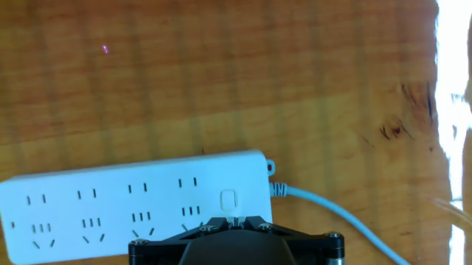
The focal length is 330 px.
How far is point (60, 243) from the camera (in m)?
0.280
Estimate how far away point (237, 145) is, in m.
0.307
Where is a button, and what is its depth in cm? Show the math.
Location: (229, 199)
Endpoints: (228, 189), (228, 210)
Size in the image = 210 - 189 = 21 px
Actual size ≈ 1.9 cm
Depth = focal length × actual size / size in the image = 330 × 1.9 / 21 = 29.9 cm
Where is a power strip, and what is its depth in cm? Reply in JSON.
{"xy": [133, 202], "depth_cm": 28.0}
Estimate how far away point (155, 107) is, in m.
0.298
